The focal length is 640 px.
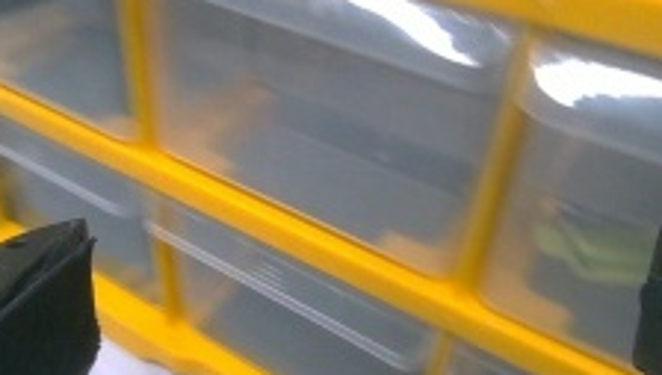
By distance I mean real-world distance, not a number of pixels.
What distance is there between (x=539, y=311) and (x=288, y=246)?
80 mm

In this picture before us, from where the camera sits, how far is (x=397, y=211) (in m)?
0.185

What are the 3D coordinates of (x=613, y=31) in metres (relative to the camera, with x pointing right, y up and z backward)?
(0.054, 0.030, -0.127)

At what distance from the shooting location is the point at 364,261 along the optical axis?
0.198 meters

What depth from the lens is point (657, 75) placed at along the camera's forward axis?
0.415ft

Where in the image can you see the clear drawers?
(341,119)

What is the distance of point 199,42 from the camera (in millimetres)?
192

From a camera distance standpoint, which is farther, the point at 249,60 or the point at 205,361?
the point at 205,361

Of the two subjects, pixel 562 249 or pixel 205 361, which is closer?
pixel 562 249

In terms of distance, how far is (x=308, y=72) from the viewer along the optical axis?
177mm

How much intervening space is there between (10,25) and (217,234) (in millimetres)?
114

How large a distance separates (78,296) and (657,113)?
0.358ft

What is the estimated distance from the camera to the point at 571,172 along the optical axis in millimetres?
150

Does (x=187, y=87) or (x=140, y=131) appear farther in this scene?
(x=140, y=131)

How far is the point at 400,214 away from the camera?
18.5 centimetres

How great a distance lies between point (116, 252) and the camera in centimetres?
28.8

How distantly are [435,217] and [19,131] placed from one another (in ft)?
0.607

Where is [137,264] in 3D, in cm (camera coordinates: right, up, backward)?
(-8.7, -3.5, -28.3)
